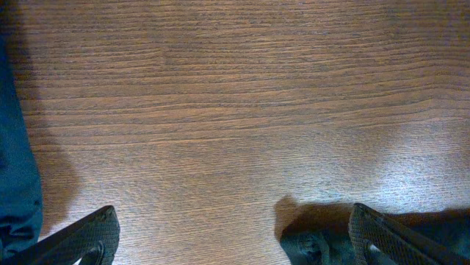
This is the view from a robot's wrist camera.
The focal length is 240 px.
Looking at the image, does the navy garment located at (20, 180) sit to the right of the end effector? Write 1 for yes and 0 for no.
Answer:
0
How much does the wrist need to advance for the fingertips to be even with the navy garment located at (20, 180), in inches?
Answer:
1.9 in
